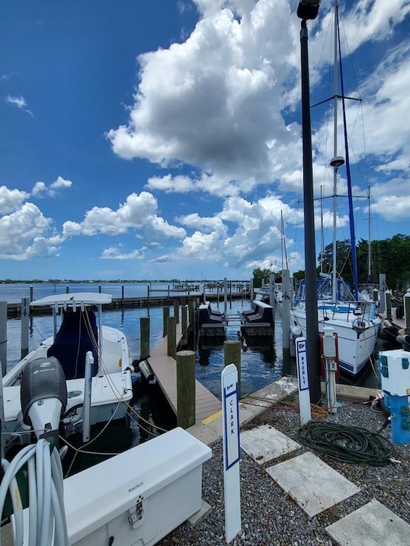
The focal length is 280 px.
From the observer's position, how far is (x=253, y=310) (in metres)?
17.0

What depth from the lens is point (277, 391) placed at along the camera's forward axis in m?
4.95

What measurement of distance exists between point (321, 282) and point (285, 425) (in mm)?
11529

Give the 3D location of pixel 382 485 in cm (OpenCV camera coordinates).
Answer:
(169, 203, 255)

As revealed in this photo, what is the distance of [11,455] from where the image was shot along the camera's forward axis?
4.97 metres

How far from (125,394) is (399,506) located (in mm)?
4312

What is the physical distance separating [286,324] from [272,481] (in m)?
8.36

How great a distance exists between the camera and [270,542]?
202 cm

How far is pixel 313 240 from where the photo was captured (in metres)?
4.36

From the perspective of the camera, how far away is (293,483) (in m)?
2.62

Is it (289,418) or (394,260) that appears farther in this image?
(394,260)

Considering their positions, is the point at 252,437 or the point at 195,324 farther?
the point at 195,324

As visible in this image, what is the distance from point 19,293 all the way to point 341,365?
71.3 metres

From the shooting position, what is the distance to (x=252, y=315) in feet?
51.8

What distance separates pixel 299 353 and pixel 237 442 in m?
2.00

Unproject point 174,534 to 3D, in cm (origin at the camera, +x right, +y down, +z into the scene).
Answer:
(-23, 199, 211)

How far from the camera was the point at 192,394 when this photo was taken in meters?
4.11

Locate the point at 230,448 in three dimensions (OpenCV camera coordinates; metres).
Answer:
(0.20, 1.34, 2.10)

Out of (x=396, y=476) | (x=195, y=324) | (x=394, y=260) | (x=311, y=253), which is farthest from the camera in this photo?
(x=394, y=260)

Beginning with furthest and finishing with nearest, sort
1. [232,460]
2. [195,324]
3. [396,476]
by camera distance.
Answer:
[195,324]
[396,476]
[232,460]

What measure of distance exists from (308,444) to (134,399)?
534 cm

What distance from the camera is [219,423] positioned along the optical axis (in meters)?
3.95

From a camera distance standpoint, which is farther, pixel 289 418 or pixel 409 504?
pixel 289 418
